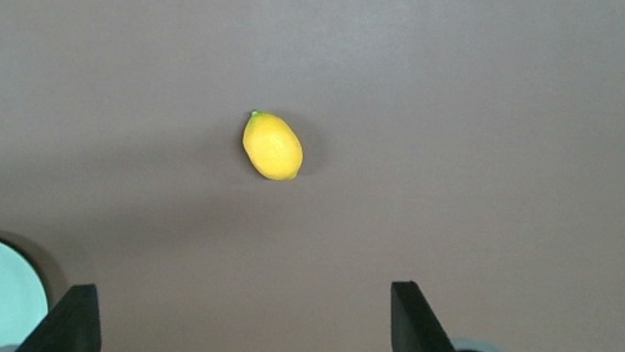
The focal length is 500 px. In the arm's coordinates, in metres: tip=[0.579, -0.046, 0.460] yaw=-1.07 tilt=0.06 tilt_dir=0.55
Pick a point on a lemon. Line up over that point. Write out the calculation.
Lemon: pixel (272, 147)
Where the gripper would land: (267, 139)
Offset right in the image ≈ 0.005 m
Offset up in the image ≈ -0.009 m
Image right, in the arm's axes = (cos(yaw), sin(yaw)) = (cos(-1.07), sin(-1.07)) = (0.480, -0.877)
Image up, in the arm's axes = (-sin(yaw), cos(yaw)) = (0.877, 0.480)
Move = offset right · image right + offset up · image up = 0.005 · (0.480, -0.877) + (-0.009) · (0.877, 0.480) = (-0.005, -0.009) m
Target = tip + move = (0.579, -0.046) + (-0.005, -0.009) = (0.574, -0.055) m
Length of the move = √((-0.005)² + (-0.009)²) = 0.010 m
Lined up to begin with (within 0.02 m)? 0.010 < 0.02, so yes
